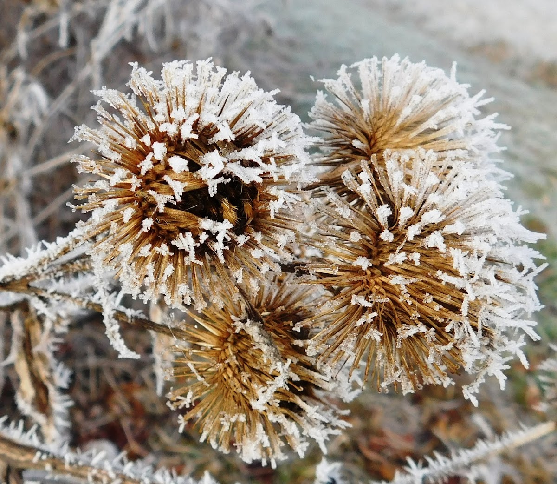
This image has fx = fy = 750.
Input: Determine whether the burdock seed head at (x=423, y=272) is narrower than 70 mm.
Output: yes
